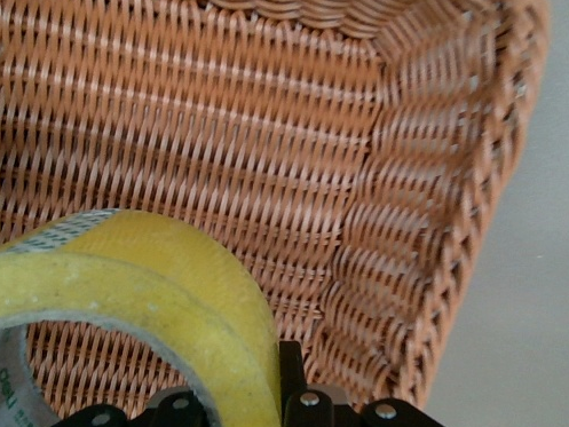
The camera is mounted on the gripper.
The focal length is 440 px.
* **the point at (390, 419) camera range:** 4.2 in
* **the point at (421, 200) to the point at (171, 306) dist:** 4.4 in
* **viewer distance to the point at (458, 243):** 6.3 in
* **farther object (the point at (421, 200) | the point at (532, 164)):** The point at (532, 164)
